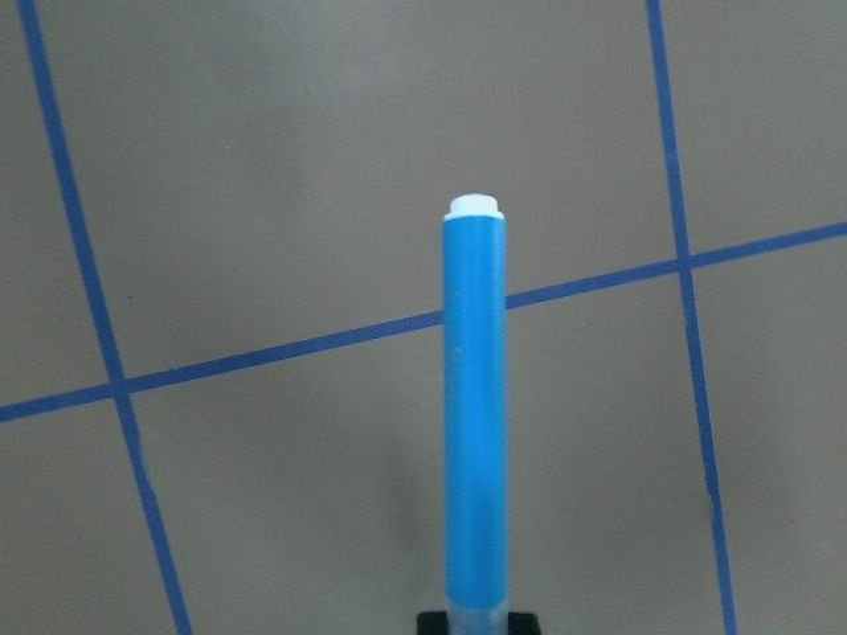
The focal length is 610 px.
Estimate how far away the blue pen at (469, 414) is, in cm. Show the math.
Real span ~ 1.4 cm
Edges: (444, 415), (504, 414)
Span in the image = sqrt((504 - 444)**2 + (415 - 414)**2) = 60 px
Depth = focal length * real span / span in the image = 610 * 1.4 / 60 = 14.2 cm
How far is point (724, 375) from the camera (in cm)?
46.1
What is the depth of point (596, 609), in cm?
47.2
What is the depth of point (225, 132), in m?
0.39
